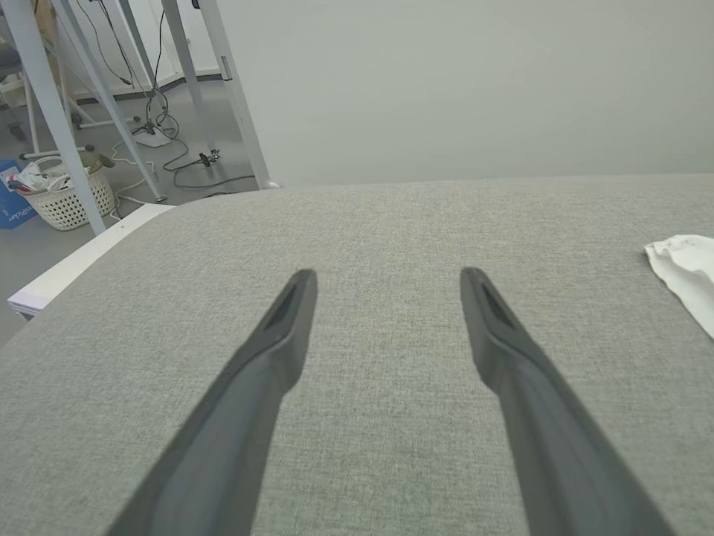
pixel x=563, y=148 distance to camera: 518 millimetres
depth to pixel x=111, y=211: 1224 millimetres
range to pixel x=27, y=170: 1186 millimetres
pixel x=605, y=79 observed depth: 449 millimetres
